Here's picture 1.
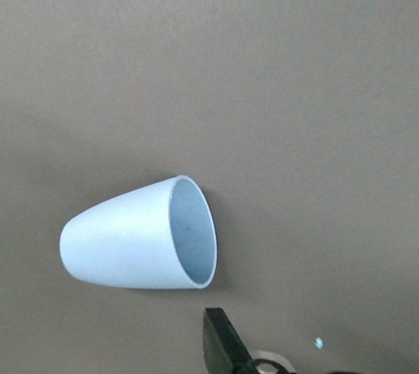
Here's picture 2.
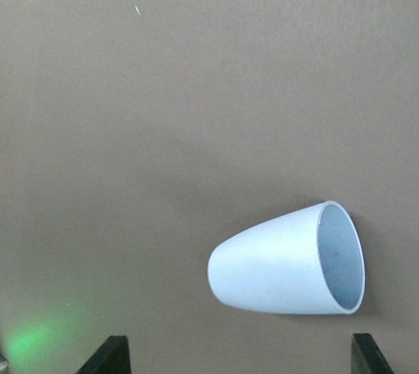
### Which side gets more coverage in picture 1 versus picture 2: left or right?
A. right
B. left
A. right

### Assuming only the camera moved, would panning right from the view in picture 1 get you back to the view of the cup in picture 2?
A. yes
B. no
B. no

